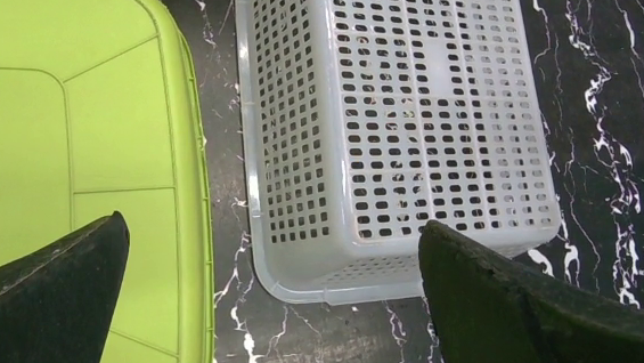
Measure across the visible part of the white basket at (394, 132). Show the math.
Physical size ≈ 24.5 cm
Edge pixels: (242, 110), (532, 83)
Apparent size = √((532 - 242)² + (110 - 83)²) = 291 px
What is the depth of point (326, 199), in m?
0.343
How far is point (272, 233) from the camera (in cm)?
40.6
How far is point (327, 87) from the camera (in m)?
0.352
